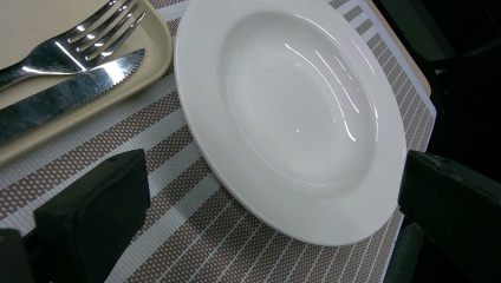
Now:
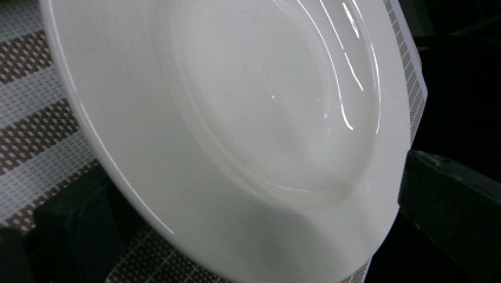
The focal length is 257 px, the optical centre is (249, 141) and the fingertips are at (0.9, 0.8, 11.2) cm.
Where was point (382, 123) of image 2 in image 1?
[380, 133]
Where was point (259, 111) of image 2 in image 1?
[285, 134]
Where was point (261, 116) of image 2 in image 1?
[287, 137]
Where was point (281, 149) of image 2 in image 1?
[303, 158]
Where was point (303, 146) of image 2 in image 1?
[318, 155]
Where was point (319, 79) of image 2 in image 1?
[325, 108]
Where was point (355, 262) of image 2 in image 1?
[369, 229]
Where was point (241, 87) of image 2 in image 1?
[271, 120]
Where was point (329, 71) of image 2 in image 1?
[332, 102]
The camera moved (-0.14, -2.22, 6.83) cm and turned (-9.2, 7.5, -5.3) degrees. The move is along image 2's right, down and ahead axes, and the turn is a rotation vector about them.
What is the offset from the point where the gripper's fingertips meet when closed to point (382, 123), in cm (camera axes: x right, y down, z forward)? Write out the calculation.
In image 1: (380, 133)
Lens distortion: small
Corrected for the turn = (380, 133) rotated by (9.2, -7.5, 5.3) degrees = (344, 103)
Shift in x = 344 - 382 = -38 px
Pixels from centre = 344 - 249 = 95 px
Depth = (focal length × move right - pixels from centre × move ahead) / shift = (257 × (-0.14) - 95 × 6.83) / (-38) = (-35.98 - 648.85) / (-38) = -684.83 / (-38) = 18.0 cm
Right of the camera = (x - centre x) × depth / focal length = (382 - 249) × 18.0 / 257 = 9.3 cm
Down from the camera = (y - centre y) × depth / focal length = (123 - 141) × 18.0 / 257 = -1.3 cm
Offset = (right, down, depth) - fingertips = (9.3, -1.3, 18.0) - (0.9, 0.8, 11.2) = (8.4, -2.1, 6.8) cm
Between the fingers? no
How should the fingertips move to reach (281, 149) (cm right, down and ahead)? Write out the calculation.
In image 1: (303, 158)
Lens distortion: small
Corrected for the turn = (303, 158) rotated by (9.2, -7.5, 5.3) degrees = (269, 120)
Shift in y = 120 - 149 = -29 px
Pixels from centre = 120 - 141 = -21 px
Depth = (focal length × move down - pixels from centre × move ahead) / shift = (257 × (-2.22) - (-21) × 6.83) / (-29) = (-570.54 - (-143.43)) / (-29) = -427.11 / (-29) = 14.7 cm
Right of the camera = (x - centre x) × depth / focal length = (281 - 249) × 14.7 / 257 = 1.8 cm
Down from the camera = (y - centre y) × depth / focal length = (149 - 141) × 14.7 / 257 = 0.5 cm
Offset = (right, down, depth) - fingertips = (1.8, 0.5, 14.7) - (0.9, 0.8, 11.2) = (0.9, -0.3, 3.5) cm
Between the fingers? no
